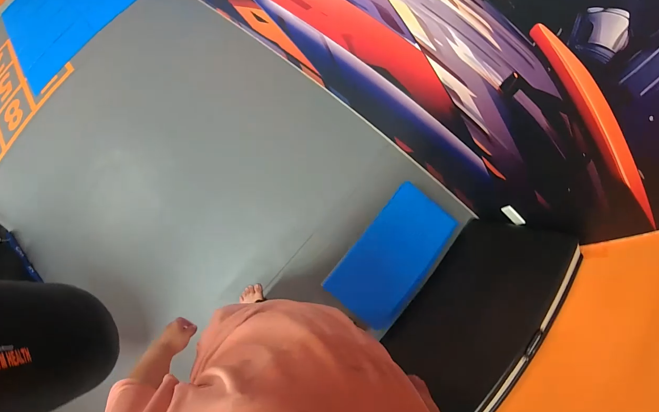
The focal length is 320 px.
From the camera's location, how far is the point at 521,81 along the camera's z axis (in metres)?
0.786

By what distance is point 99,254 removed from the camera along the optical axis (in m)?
1.359

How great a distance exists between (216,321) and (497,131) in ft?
3.526

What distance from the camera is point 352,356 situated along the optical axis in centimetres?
40.7

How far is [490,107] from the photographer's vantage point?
962mm

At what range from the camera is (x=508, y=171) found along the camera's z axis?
1.174 meters

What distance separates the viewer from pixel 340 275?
1392 mm

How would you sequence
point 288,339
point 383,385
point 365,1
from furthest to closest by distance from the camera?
point 365,1 → point 288,339 → point 383,385

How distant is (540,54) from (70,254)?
2.104 m

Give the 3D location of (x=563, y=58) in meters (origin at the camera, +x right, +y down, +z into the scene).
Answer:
(0.610, -0.356, 0.601)

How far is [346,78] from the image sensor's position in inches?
57.32

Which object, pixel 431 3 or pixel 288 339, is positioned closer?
pixel 288 339

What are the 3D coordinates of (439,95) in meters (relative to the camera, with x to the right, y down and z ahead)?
(0.413, -0.403, 1.099)

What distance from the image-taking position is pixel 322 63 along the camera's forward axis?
4.810 ft

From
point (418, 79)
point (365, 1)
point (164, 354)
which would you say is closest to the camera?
point (164, 354)

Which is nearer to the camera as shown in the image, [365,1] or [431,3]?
[431,3]

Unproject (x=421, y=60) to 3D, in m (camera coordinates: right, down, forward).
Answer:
(0.325, -0.501, 1.011)

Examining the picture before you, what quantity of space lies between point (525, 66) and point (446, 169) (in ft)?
2.540

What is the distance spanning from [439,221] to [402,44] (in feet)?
2.947

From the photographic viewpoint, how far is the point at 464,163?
132.6 cm

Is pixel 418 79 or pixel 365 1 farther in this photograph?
pixel 418 79

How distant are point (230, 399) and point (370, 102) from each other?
144.3 centimetres

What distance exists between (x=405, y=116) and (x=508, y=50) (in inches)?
25.81
